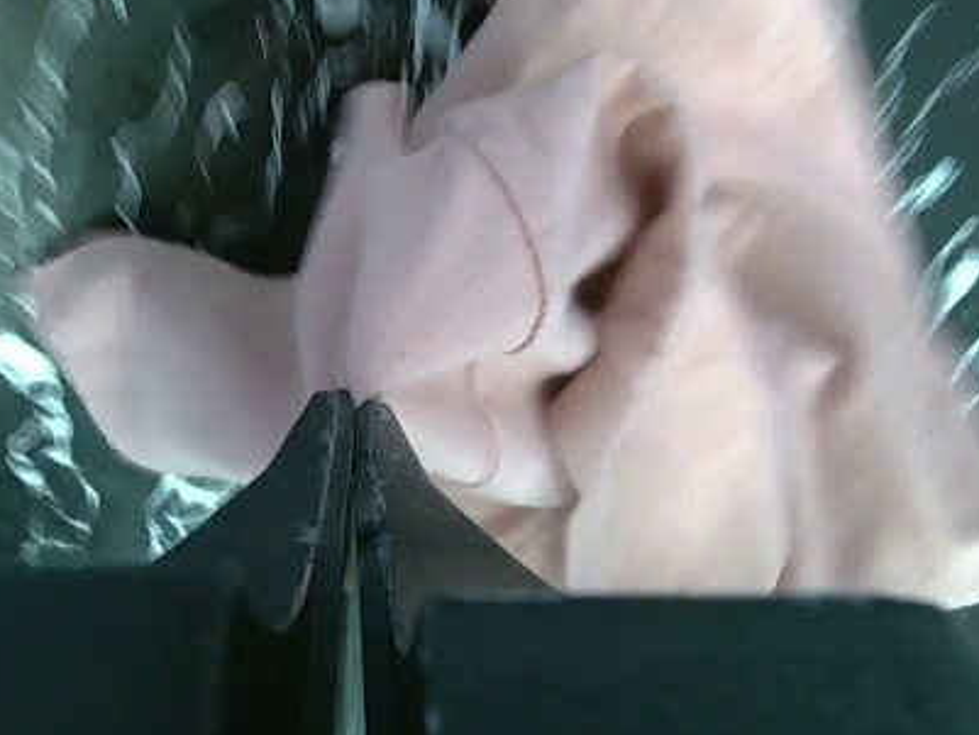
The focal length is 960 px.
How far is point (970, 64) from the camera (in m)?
0.35
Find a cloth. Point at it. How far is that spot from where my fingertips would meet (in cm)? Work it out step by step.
Where the fingertips would meet: at (357, 426), depth ~ 14.9 cm
Cloth: at (618, 274), depth ~ 26.6 cm
Forward = object depth - fingertip depth = 26.6 - 14.9 = 11.7 cm
Right of the fingertips ~ 7.1 cm
Down from the fingertips ~ -2.7 cm
Total distance = sqrt(forward**2 + right**2 + down**2) = sqrt(11.7**2 + 7.1**2 + (-2.7)**2) = 13.9 cm
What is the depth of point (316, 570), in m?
0.09
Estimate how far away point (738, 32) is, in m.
0.29
